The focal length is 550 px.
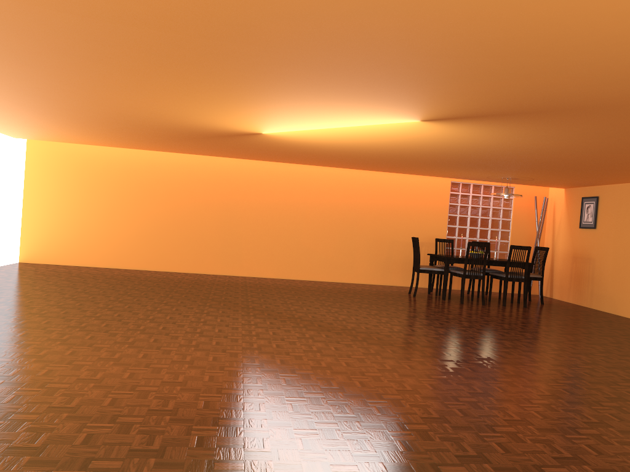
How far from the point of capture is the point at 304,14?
217cm

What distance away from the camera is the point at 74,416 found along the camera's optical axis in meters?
2.28

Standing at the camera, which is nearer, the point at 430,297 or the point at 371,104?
the point at 371,104

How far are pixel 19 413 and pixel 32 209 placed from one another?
20.6ft

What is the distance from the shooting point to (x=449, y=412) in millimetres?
2718

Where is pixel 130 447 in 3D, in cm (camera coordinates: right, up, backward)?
(-69, -79, -204)

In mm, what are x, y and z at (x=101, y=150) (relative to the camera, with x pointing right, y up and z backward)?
(-3088, 1240, -7881)

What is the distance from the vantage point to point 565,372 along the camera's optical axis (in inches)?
147

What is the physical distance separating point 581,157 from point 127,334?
436 cm

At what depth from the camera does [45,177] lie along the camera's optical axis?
25.6ft

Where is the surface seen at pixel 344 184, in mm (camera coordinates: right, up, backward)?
(449, 799, -8388)

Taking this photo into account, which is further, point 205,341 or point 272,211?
point 272,211

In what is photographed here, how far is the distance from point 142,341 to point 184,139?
10.0 ft

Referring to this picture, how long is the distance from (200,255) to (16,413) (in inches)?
232

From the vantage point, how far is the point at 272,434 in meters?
2.26

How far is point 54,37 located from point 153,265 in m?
5.60

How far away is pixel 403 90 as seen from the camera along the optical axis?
3.24 meters

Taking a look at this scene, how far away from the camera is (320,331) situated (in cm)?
449

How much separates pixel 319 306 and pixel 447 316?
4.49ft

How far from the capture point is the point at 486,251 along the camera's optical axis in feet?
22.9

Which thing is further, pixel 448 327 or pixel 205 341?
pixel 448 327

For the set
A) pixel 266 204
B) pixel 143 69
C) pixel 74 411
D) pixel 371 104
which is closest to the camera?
pixel 74 411

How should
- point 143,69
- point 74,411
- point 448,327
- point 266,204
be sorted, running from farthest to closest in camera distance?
point 266,204, point 448,327, point 143,69, point 74,411
